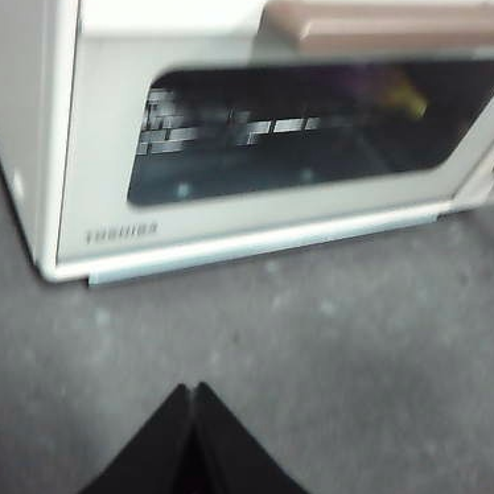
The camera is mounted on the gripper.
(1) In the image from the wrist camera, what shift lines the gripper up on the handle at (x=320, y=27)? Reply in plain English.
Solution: 0.045 m to the right and 0.072 m up in the gripper frame.
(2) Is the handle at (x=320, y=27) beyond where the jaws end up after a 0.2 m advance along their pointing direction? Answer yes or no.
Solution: No.
